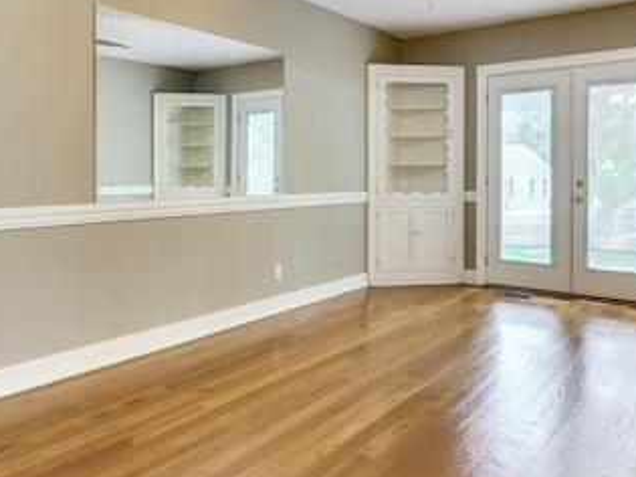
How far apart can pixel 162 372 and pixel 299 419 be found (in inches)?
40.8

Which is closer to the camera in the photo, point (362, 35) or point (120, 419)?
point (120, 419)

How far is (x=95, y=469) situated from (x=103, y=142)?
4.34 meters

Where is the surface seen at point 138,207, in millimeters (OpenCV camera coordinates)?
(-1140, -215, 3649)

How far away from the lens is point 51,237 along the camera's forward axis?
320 centimetres

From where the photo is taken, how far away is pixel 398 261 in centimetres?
580

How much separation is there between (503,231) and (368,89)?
1980 mm

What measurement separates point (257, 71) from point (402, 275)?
8.37 ft

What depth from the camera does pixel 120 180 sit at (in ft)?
20.1

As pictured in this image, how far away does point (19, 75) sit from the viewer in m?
2.99

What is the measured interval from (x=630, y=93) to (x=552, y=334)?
2365mm

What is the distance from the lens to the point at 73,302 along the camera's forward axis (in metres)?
3.33

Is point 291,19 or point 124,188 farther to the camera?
point 124,188

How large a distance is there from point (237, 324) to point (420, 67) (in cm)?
321

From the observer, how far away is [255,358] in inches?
142

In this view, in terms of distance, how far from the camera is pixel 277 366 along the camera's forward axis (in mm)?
3444

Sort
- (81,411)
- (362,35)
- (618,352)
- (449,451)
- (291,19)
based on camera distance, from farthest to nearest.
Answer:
(362,35), (291,19), (618,352), (81,411), (449,451)

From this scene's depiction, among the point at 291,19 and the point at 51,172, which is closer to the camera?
the point at 51,172

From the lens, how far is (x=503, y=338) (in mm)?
3934

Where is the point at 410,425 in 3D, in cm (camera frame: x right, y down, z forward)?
(43, 84, 264)

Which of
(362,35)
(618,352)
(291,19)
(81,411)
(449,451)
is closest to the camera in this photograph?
(449,451)

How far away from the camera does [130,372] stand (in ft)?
11.1

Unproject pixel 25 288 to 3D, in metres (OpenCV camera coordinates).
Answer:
(-1.55, 0.25, 3.12)
